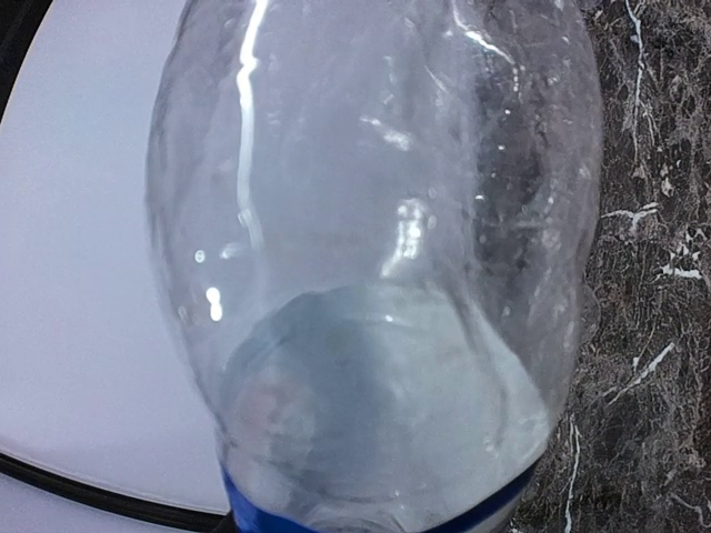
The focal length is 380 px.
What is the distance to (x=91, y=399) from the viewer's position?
52.2 centimetres

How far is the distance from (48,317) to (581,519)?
79.3 cm

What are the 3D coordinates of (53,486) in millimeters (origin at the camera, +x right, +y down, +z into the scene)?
(-534, 400, 470)

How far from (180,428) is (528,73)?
65.4 cm

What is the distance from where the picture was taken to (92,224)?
537mm

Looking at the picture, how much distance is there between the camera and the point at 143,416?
21.09 inches

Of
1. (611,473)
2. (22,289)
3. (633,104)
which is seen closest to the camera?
(611,473)

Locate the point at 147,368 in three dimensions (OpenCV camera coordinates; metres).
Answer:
(-0.320, 0.161, 0.542)

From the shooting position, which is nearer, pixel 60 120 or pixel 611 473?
pixel 611 473

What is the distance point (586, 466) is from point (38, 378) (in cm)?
80.8

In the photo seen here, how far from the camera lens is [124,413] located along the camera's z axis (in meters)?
0.531

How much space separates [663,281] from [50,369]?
0.836 metres

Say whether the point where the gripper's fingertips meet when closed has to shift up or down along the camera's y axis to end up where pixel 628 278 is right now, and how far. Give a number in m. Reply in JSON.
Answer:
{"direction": "up", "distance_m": 0.045}

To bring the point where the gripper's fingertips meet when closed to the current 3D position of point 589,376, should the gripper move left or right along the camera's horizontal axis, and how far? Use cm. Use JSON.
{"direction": "right", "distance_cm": 22.4}

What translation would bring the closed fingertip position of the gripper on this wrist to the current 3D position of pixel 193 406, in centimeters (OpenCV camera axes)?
(-24.7, 16.9, 45.8)

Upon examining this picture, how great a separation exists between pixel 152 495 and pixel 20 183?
2.007ft

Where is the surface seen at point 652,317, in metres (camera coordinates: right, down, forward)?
(0.243, 0.039, 0.233)

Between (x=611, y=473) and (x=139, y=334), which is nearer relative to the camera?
(x=611, y=473)

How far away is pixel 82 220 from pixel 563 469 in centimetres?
75.3

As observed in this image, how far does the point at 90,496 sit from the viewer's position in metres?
0.482

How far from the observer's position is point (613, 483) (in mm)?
229

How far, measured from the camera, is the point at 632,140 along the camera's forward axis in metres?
0.264

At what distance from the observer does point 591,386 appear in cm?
28.9

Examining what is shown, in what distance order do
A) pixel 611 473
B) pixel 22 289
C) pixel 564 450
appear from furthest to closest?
pixel 22 289, pixel 564 450, pixel 611 473

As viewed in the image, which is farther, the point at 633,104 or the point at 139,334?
the point at 139,334

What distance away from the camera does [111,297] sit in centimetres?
53.8

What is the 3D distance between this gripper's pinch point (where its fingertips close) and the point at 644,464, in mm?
274
